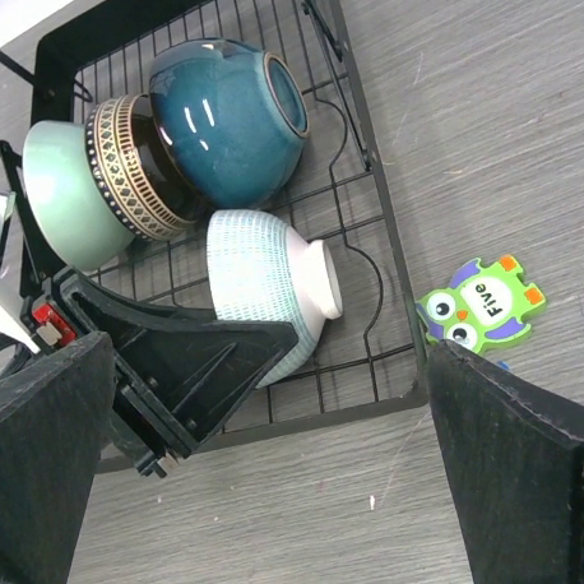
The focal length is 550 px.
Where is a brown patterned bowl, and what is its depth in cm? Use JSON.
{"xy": [157, 204], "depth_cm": 37.6}
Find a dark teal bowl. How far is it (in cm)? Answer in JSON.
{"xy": [228, 109], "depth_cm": 33.3}
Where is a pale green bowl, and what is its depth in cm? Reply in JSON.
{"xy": [86, 233], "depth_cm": 39.7}
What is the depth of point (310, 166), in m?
0.429
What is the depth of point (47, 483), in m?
0.107
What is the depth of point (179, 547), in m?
0.383
